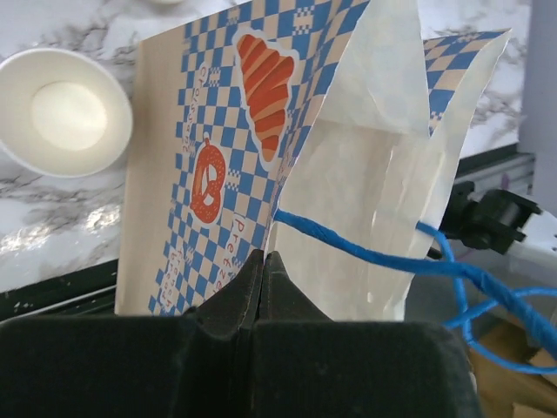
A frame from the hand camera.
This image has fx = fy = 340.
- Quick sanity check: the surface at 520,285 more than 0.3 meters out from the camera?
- yes
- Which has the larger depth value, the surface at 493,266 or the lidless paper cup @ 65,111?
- the surface at 493,266
